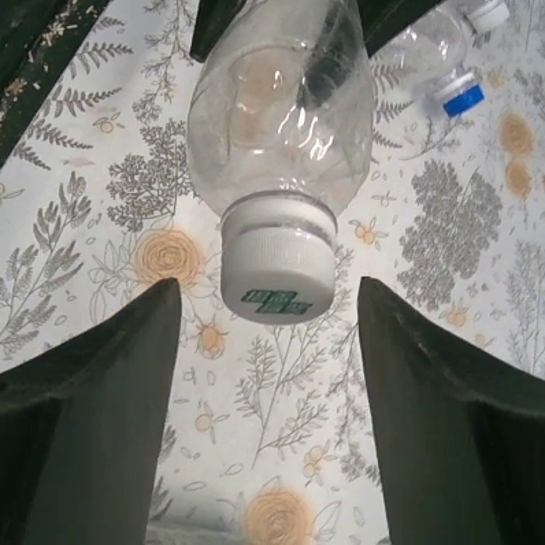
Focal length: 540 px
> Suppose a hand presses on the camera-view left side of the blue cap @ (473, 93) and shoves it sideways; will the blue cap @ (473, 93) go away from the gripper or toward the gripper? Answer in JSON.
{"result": "away from the gripper"}
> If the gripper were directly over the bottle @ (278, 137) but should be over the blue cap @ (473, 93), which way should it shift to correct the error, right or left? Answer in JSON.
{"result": "right"}
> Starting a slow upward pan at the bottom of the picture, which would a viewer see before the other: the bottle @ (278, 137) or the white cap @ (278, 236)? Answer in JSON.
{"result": "the white cap"}
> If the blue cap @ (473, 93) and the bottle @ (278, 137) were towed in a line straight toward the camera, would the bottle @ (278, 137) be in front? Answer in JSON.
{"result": "yes"}
